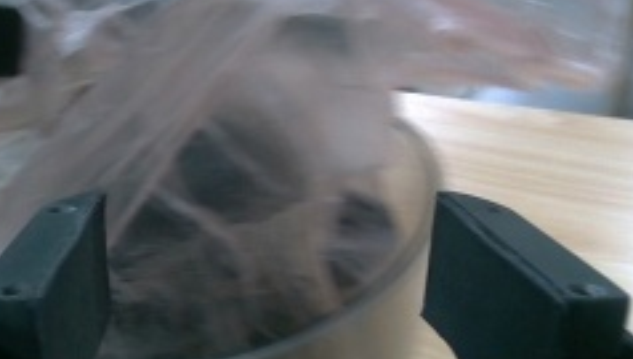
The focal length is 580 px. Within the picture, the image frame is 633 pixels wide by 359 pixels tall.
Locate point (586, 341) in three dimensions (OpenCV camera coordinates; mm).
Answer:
(33, 20, 77)

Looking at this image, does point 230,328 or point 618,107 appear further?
point 618,107

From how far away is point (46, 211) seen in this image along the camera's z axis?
8.9cm

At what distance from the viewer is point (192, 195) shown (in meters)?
0.154

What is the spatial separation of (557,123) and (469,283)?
48.3 cm

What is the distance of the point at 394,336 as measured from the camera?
0.169 m

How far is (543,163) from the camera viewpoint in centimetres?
48.6

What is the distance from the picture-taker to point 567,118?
54.5 centimetres

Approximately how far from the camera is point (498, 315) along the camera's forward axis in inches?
3.49

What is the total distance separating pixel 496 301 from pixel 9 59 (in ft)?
0.518

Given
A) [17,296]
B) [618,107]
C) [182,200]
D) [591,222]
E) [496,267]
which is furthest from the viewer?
[618,107]

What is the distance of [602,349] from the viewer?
0.078m

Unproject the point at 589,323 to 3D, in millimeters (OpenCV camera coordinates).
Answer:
(33, 18, 77)

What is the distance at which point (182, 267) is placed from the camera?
156mm

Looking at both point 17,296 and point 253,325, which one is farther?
point 253,325

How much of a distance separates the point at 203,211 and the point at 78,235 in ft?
0.239

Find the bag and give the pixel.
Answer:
(219, 65)

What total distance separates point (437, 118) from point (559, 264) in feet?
1.616
